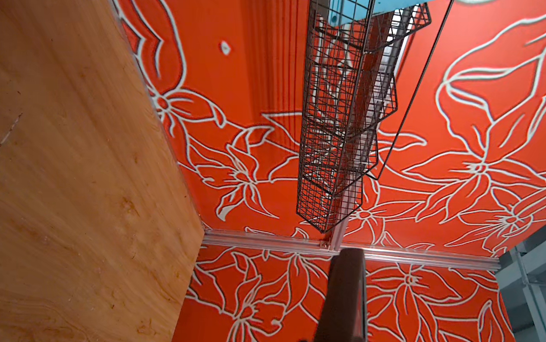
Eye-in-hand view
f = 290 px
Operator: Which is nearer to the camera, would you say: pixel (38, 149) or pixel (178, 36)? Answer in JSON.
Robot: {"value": "pixel (38, 149)"}
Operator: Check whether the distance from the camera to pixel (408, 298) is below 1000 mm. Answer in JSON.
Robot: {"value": true}
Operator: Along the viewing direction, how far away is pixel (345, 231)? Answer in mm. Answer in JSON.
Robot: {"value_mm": 794}
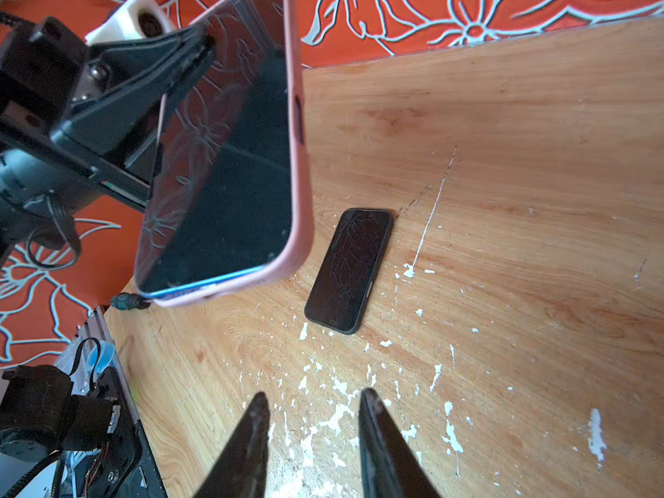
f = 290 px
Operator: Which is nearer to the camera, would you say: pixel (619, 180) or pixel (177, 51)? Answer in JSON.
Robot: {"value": "pixel (177, 51)"}
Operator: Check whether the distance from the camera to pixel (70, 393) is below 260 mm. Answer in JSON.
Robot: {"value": false}
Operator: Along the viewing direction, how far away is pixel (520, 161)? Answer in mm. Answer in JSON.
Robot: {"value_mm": 326}
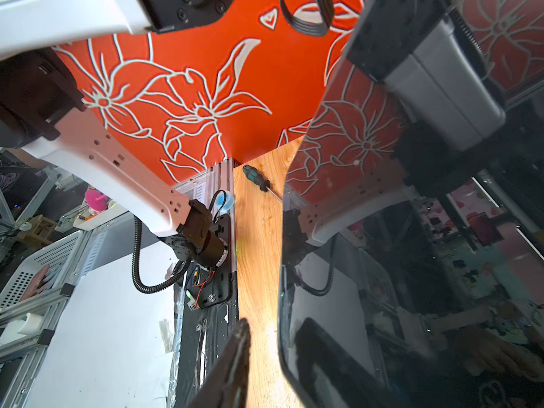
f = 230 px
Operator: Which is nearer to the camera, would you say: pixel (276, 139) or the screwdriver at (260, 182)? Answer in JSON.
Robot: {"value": "screwdriver at (260, 182)"}
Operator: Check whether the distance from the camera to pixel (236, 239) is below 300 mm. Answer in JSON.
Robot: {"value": false}
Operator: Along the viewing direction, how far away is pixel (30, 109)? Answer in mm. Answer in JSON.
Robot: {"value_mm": 223}
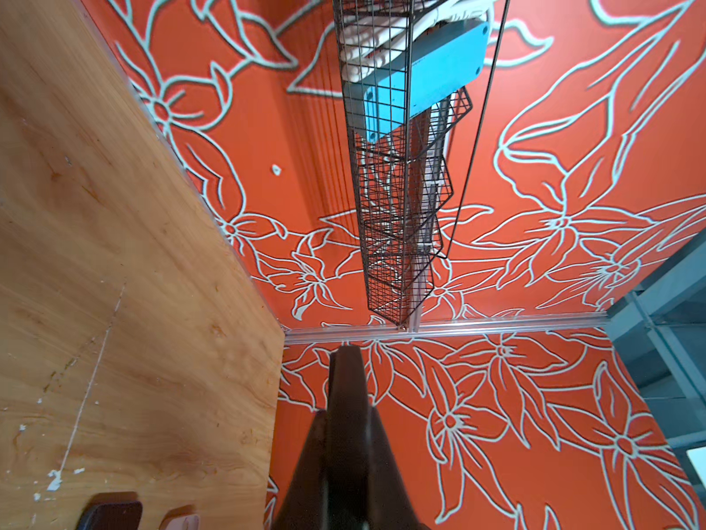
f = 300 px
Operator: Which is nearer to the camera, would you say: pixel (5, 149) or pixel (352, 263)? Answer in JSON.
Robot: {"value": "pixel (5, 149)"}
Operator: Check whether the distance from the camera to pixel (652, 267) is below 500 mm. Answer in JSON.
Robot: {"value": false}
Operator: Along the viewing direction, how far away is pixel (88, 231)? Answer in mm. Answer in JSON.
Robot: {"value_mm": 281}
